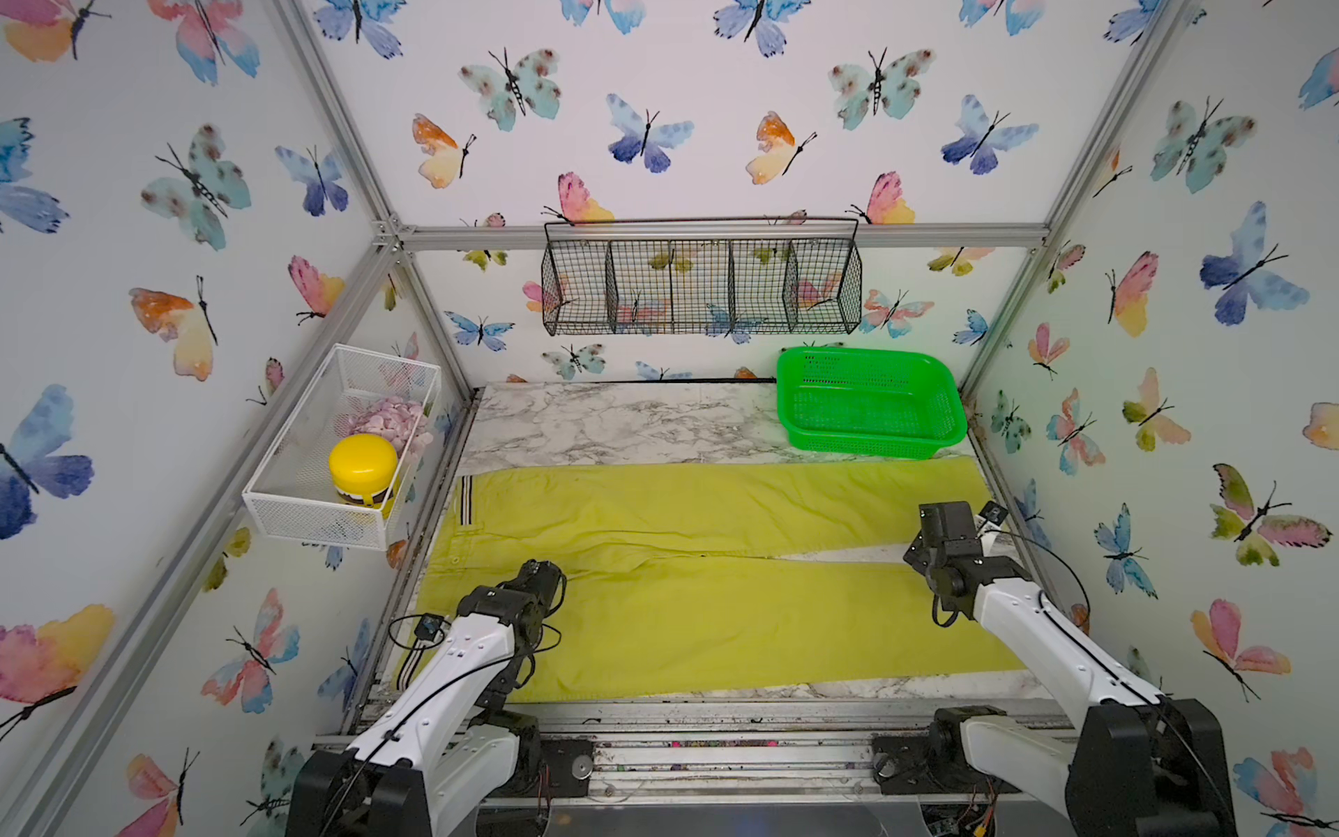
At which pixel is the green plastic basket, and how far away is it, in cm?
(872, 402), 121.5 cm
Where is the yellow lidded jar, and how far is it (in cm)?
(362, 467), 64.2 cm
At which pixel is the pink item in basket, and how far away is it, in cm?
(404, 422), 70.1 cm
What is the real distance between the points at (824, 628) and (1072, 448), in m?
0.541
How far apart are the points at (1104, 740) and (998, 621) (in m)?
0.167
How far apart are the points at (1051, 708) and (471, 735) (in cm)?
85.1
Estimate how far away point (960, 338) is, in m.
1.165
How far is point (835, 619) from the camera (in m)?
0.918
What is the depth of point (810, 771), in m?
0.757
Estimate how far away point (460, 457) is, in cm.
112.4
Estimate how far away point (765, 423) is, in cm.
117.5
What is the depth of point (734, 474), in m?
1.093
